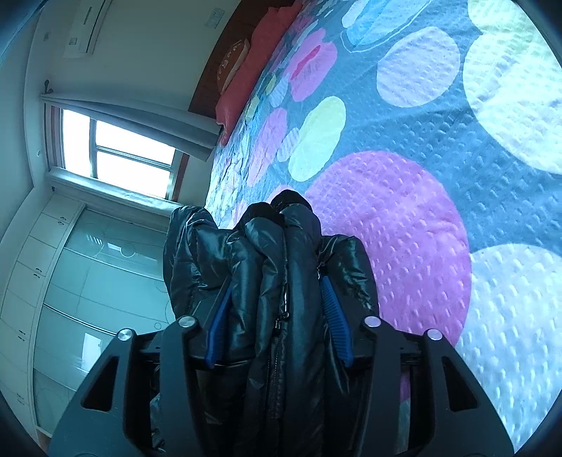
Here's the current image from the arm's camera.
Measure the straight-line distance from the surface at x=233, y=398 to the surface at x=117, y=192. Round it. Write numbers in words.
eight feet
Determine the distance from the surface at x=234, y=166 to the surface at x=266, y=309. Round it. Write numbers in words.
two feet
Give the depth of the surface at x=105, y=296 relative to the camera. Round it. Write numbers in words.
five feet
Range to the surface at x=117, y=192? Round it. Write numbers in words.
six feet
